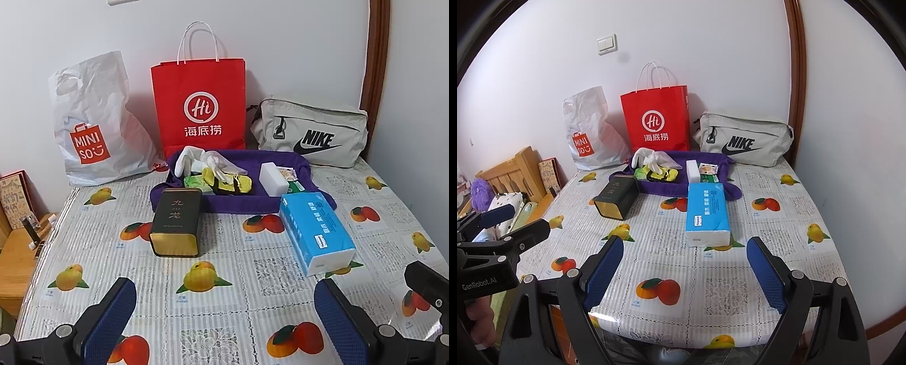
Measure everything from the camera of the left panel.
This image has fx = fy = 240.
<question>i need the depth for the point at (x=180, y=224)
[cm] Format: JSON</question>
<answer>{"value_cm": 38.0}</answer>
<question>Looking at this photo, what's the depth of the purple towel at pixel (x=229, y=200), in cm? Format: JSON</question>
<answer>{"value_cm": 48.1}</answer>
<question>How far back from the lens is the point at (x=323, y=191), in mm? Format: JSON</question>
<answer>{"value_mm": 560}</answer>
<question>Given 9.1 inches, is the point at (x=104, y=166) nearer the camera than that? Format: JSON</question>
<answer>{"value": false}</answer>
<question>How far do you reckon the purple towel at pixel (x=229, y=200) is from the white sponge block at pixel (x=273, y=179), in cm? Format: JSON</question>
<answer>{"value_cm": 10.6}</answer>
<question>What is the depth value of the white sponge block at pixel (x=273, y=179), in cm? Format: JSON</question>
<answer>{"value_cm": 50.2}</answer>
